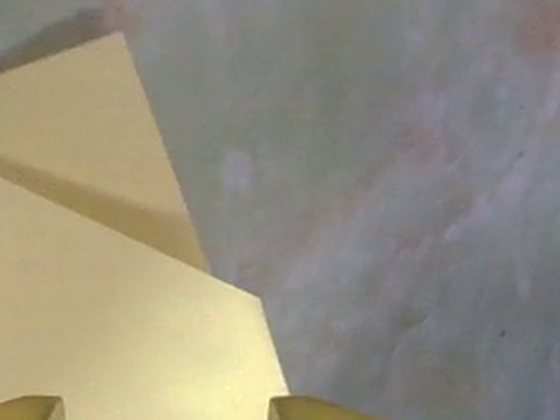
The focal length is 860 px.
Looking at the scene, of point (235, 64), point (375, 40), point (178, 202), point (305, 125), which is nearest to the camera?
point (178, 202)

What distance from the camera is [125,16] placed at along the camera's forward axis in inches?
7.01

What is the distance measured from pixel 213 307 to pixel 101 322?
2.1cm

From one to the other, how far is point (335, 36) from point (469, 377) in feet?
0.52

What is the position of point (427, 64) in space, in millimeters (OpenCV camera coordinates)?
(48, -48, 287)

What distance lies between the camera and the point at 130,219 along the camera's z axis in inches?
6.88

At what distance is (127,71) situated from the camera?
17.3cm

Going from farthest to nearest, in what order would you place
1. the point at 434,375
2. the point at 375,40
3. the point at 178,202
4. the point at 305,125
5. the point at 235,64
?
the point at 434,375 → the point at 375,40 → the point at 305,125 → the point at 235,64 → the point at 178,202

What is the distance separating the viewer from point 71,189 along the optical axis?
0.16 meters

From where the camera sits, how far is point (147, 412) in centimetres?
16.2

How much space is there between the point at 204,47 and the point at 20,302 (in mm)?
78

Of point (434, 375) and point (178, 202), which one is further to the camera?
point (434, 375)

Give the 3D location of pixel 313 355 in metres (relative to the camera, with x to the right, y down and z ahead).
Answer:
(0.009, 0.041, 0.255)

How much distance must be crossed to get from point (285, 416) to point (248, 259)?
13.7 cm

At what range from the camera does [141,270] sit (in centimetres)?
16.1

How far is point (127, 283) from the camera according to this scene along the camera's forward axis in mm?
160

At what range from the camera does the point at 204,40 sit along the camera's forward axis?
7.84 inches

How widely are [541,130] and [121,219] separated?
0.25 m

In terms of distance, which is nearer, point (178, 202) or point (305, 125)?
point (178, 202)

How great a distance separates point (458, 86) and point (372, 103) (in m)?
0.06

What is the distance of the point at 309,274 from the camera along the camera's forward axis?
248 mm

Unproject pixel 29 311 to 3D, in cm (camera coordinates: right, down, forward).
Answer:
(-4.6, 1.9, 15.4)

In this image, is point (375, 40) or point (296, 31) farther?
point (375, 40)
